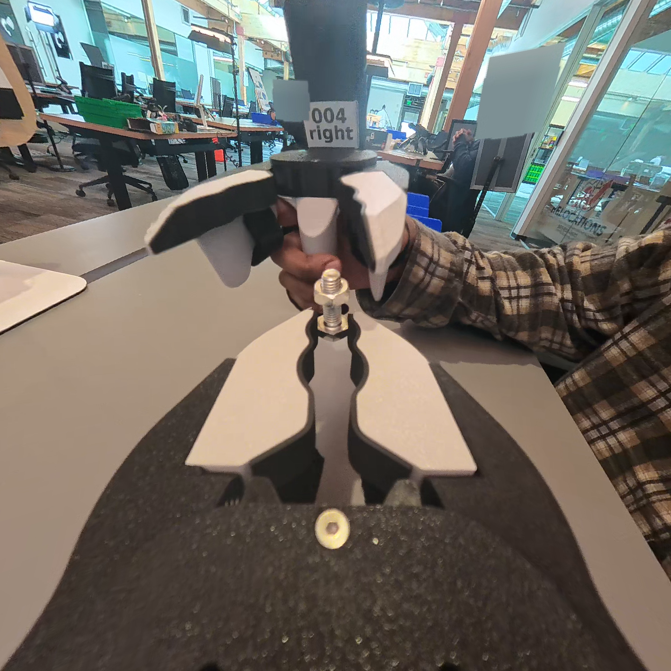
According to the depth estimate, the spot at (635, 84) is 247.7 centimeters from the camera.
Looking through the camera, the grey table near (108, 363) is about 26.0 centimeters away.
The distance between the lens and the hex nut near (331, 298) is 10.7 centimeters.
